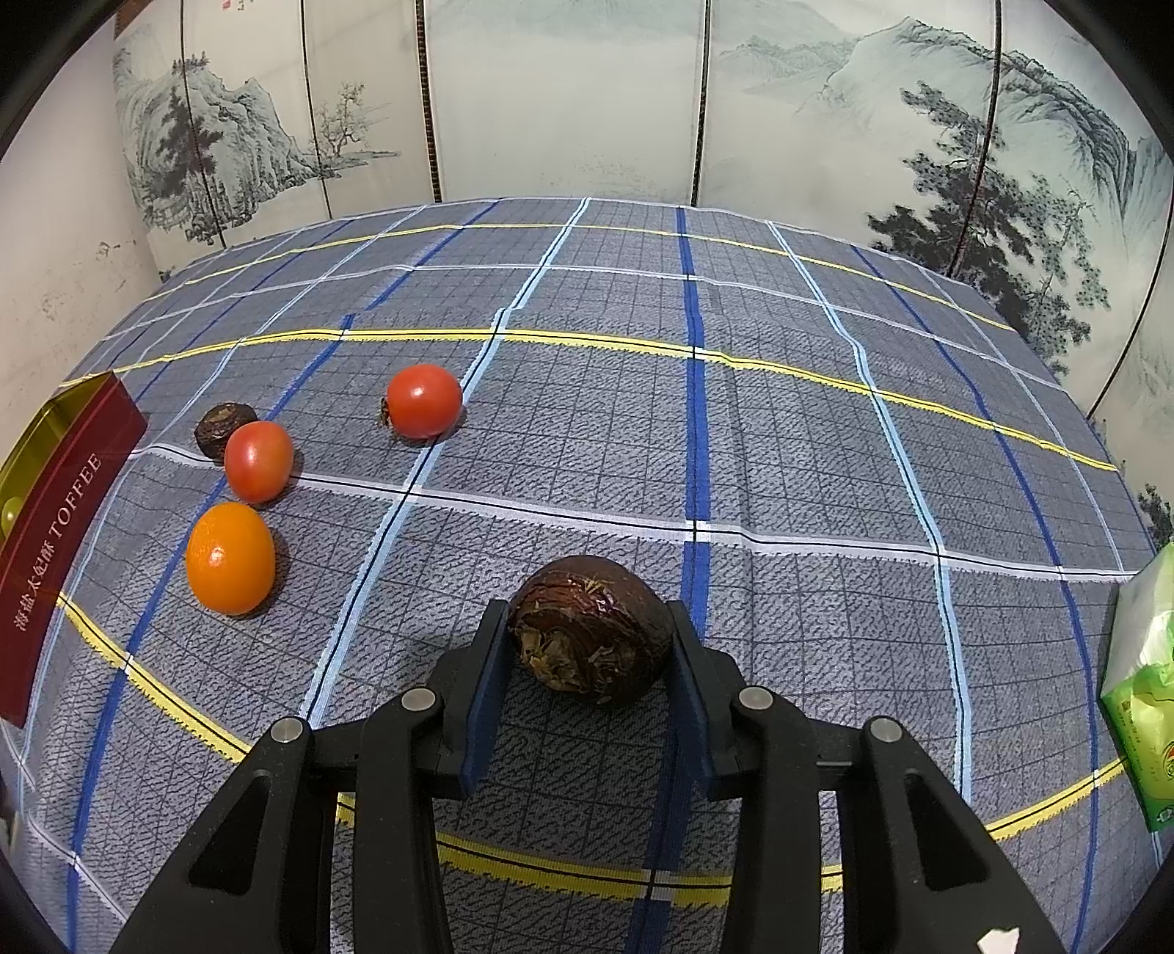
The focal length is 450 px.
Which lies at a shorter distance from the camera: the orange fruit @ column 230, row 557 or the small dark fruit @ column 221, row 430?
orange fruit
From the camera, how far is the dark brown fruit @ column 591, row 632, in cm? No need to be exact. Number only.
9
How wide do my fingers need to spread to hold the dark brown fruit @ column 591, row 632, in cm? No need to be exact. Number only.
4
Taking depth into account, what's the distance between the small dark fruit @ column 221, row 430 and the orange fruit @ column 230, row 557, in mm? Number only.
91
